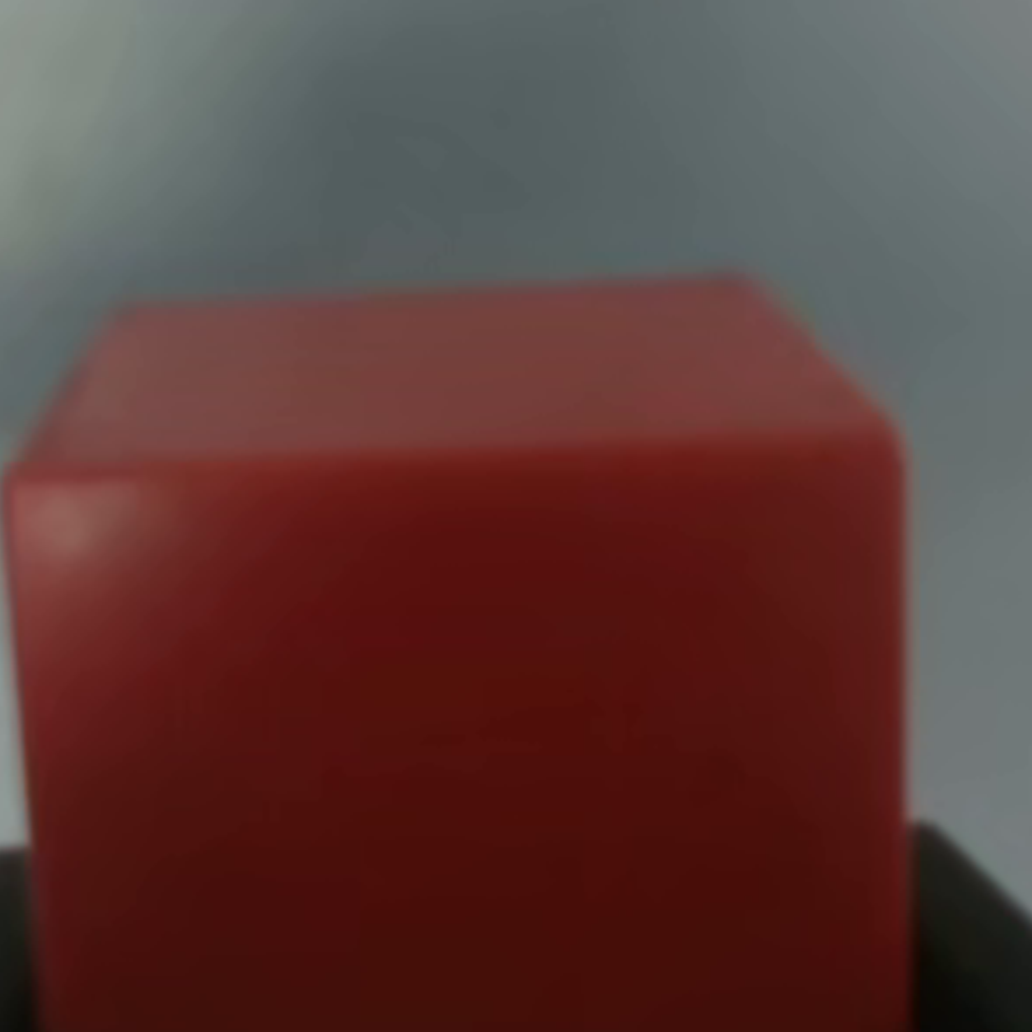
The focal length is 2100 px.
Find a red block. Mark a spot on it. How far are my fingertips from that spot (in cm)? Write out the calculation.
Where the fingertips would meet: pixel (435, 960), depth ≈ 12.0 cm
Red block: pixel (456, 624), depth ≈ 9.4 cm
Forward = object depth - fingertip depth = 9.4 - 12.0 = -2.6 cm
Right of the fingertips ≈ 0.0 cm
Down from the fingertips ≈ -2.1 cm
Total distance = √(forward² + right² + down²) = √((-2.6)² + 0.0² + (-2.1)²) = 3.3 cm
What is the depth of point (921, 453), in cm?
19.5
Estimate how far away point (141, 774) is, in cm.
9.6
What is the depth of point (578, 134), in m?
0.19
